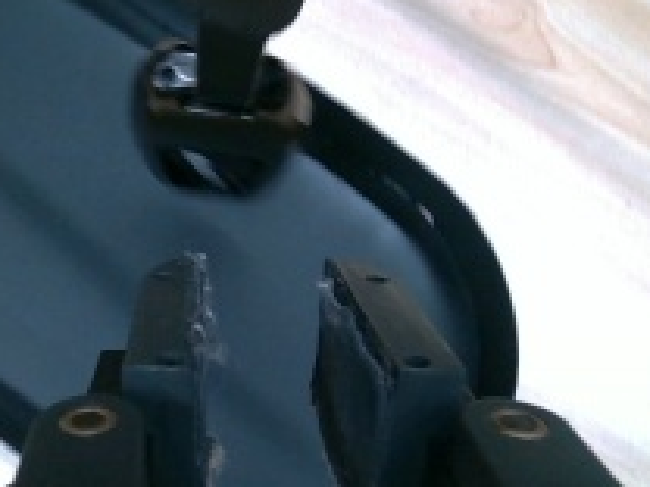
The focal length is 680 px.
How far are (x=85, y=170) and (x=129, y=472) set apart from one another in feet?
0.659

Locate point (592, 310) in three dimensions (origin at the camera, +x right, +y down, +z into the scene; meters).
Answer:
(0.098, 0.026, 0.272)

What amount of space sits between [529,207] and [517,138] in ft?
0.089

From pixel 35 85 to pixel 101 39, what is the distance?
3.1cm

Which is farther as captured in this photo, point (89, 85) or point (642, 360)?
point (642, 360)

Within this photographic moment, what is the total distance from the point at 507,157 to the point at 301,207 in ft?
0.271

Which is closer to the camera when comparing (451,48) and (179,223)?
(179,223)

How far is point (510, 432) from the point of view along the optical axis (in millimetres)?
74

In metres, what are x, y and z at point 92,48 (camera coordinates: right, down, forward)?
(-0.088, -0.074, 0.251)

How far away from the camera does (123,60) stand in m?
0.252

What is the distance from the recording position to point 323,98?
0.240 meters

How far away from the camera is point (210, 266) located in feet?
0.806

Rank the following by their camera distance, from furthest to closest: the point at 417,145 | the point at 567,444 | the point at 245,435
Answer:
the point at 417,145 → the point at 245,435 → the point at 567,444

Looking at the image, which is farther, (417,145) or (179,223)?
(417,145)

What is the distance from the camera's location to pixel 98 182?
24.4cm

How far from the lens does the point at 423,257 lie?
0.260m

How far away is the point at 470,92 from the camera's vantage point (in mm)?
279

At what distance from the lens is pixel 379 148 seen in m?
0.246

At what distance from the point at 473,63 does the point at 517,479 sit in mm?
236

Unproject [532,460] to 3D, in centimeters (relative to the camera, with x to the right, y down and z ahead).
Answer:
(2.0, 2.1, 6.9)

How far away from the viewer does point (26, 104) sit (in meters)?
0.243

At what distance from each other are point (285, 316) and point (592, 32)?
0.541 ft

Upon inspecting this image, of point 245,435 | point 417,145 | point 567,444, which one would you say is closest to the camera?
point 567,444
